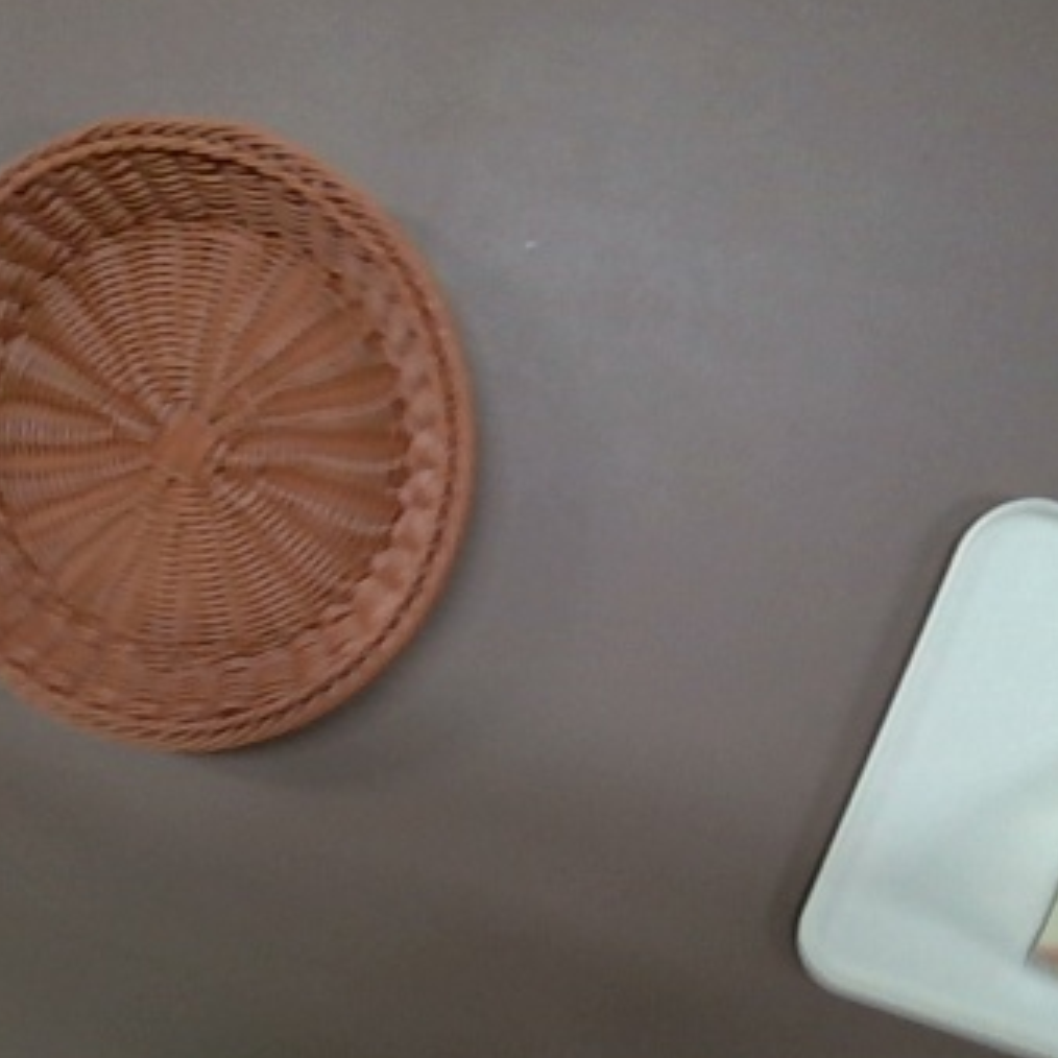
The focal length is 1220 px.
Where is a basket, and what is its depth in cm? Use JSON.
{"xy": [173, 395], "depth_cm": 60.8}
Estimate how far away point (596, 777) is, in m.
0.636
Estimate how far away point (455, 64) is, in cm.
57.3
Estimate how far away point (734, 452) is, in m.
0.594
